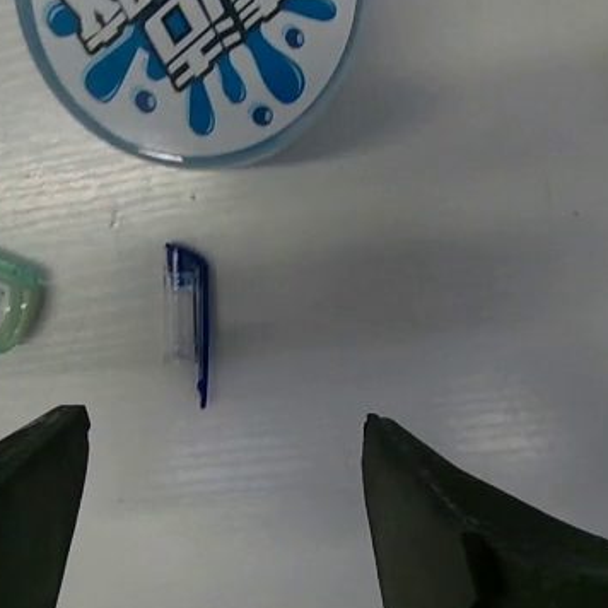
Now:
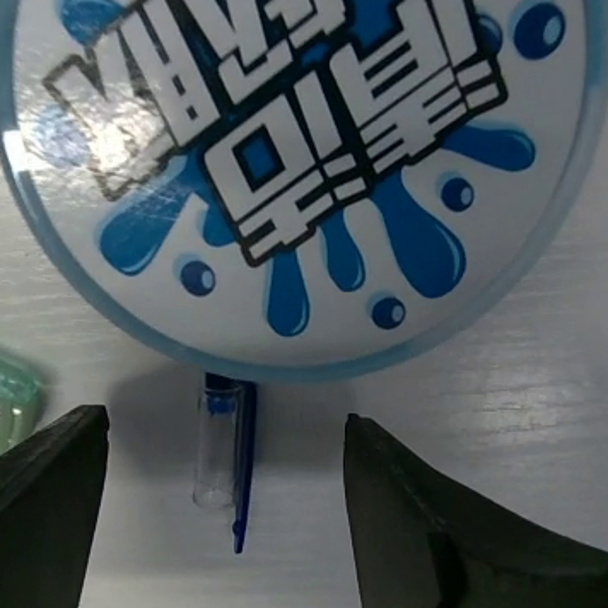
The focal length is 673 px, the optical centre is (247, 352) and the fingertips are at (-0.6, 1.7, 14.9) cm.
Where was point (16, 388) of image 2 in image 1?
[22, 276]
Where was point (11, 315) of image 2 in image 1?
[14, 224]
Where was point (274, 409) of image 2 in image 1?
[220, 283]
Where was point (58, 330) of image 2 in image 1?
[50, 233]
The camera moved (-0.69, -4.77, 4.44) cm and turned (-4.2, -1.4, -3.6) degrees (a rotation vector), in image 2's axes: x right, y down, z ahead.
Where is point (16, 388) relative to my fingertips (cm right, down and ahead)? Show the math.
In image 1: (22, 276)
Lens distortion: small
With the camera's turn undone = (22, 276) rotated by (4.2, 1.4, 3.6) degrees = (44, 213)
Parallax in y = 213 − 388 = -175 px
Pixels from centre = 213 − 352 = -139 px
Depth = (focal length × move down − pixels from centre × move ahead) ÷ parallax = (673 × (-4.77) − (-139) × 4.44) ÷ (-175) = (-3210.21 − (-617.16)) ÷ (-175) = -2593.05 ÷ (-175) = 14.8 cm
Right of the camera = (x − centre x) × depth ÷ focal length = (16 − 247) × 14.8 ÷ 673 = -5.1 cm
Down from the camera = (y − centre y) × depth ÷ focal length = (388 − 352) × 14.8 ÷ 673 = 0.8 cm
Offset = (right, down, depth) − fingertips = (-5.1, 0.8, 14.8) − (-0.6, 1.7, 14.9) = (-4.5, -0.9, -0.1) cm
Would closing now pinch that exact spot? maybe
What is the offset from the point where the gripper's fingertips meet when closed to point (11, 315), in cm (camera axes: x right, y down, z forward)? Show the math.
In image 1: (14, 224)
Lens distortion: small
With the camera's turn undone = (14, 224) rotated by (4.2, 1.4, 3.6) degrees = (38, 159)
Parallax in y = 159 − 315 = -156 px
Pixels from centre = 159 − 352 = -193 px
Depth = (focal length × move down − pixels from centre × move ahead) ÷ parallax = (673 × (-4.77) − (-193) × 4.44) ÷ (-156) = (-3210.21 − (-856.92)) ÷ (-156) = -2353.29 ÷ (-156) = 15.1 cm
Right of the camera = (x − centre x) × depth ÷ focal length = (11 − 247) × 15.1 ÷ 673 = -5.3 cm
Down from the camera = (y − centre y) × depth ÷ focal length = (315 − 352) × 15.1 ÷ 673 = -0.8 cm
Offset = (right, down, depth) − fingertips = (-5.3, -0.8, 15.1) − (-0.6, 1.7, 14.9) = (-4.7, -2.5, 0.2) cm
Would closing now pinch that exact spot? no
